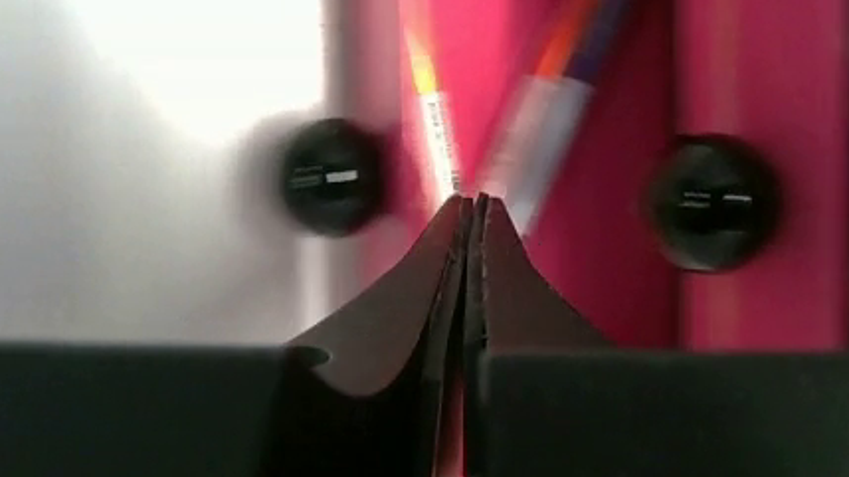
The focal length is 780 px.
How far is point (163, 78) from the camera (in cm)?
20.5
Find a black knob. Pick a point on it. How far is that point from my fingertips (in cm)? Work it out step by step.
Where the fingertips would meet: pixel (474, 217), depth ≈ 14.9 cm
Black knob: pixel (711, 196), depth ≈ 16.1 cm
Ahead = object depth - fingertip depth = 16.1 - 14.9 = 1.2 cm
Right of the fingertips ≈ 4.9 cm
Down from the fingertips ≈ -0.3 cm
Distance = √(ahead² + right² + down²) = √(1.2² + 4.9² + (-0.3)²) = 5.1 cm
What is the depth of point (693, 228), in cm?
16.2
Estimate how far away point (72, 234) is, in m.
0.199
